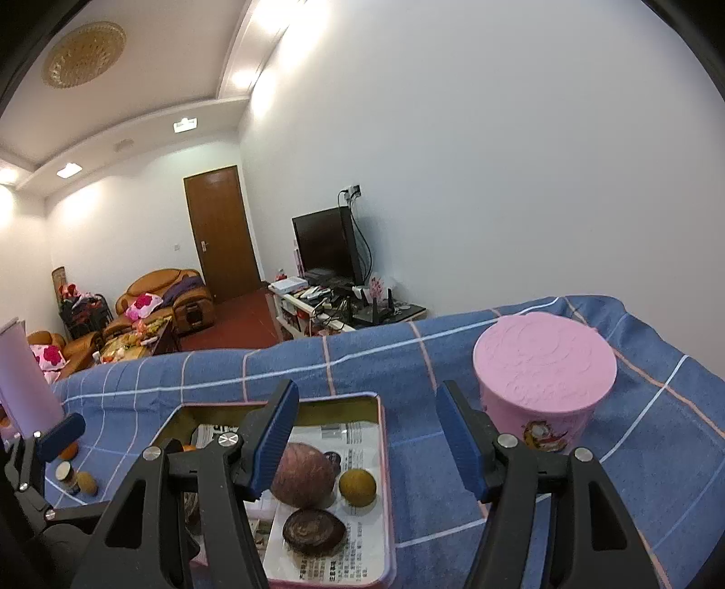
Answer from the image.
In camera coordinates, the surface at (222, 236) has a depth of 374 centimetres.
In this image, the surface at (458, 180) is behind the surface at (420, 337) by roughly 68 centimetres.
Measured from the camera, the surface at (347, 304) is 142 centimetres away.
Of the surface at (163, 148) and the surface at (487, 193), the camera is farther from the surface at (163, 148).
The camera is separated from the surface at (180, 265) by 342 centimetres.
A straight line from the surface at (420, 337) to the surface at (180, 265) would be 427 centimetres long.
